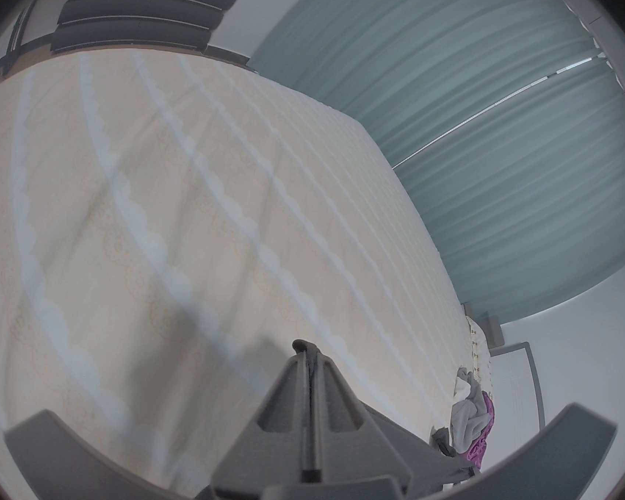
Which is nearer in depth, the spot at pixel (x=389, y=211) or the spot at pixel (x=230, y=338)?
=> spot at pixel (x=230, y=338)
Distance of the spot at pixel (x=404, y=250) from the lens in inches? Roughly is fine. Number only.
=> 19
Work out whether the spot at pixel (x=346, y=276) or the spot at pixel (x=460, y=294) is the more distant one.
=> spot at pixel (x=460, y=294)
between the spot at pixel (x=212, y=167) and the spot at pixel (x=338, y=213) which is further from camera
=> spot at pixel (x=338, y=213)
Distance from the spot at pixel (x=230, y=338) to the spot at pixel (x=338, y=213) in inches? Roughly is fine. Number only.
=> 9
